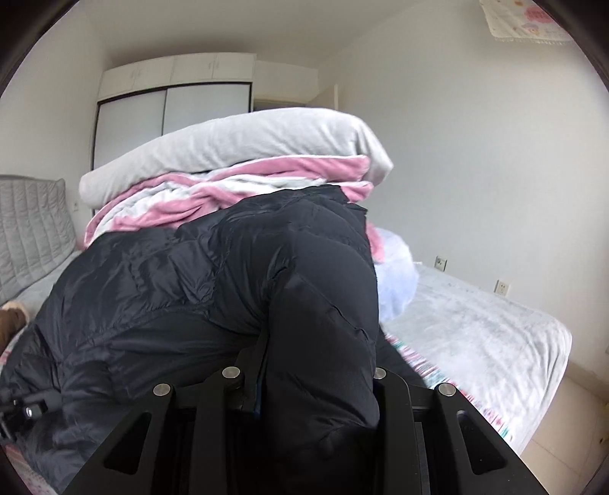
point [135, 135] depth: 150.0 cm
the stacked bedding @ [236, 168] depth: 43.6 cm
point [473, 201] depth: 111.3 cm
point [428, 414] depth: 6.0 cm
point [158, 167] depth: 44.9 cm
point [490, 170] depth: 95.1 cm
